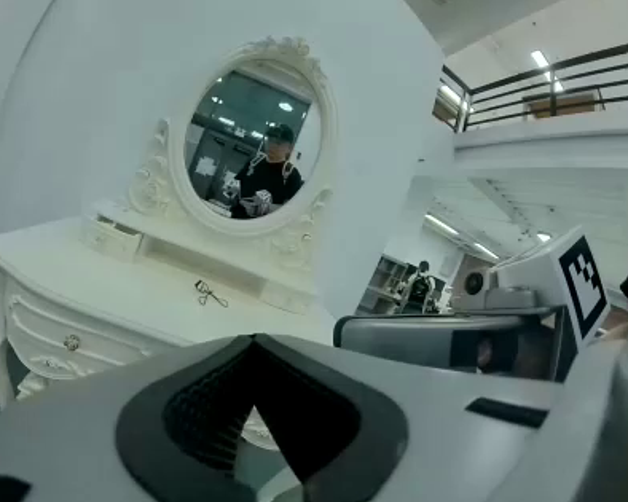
the eyelash curler located at <206, 294> range from camera:
23.8 in
the desk located at <53, 257> range from camera:
13.1 in
the spot at pixel <117, 131> range from camera:
22.2 in
the spot at pixel <56, 147> range from camera:
18.9 in
the spot at pixel <107, 270> range from camera:
17.0 in
the spot at pixel <274, 345> range from camera:
4.0 in
z offset the spot at pixel <345, 24> from the spot at pixel <85, 373>:
14.5 in
depth at the spot at pixel <247, 168>:
30.2 in
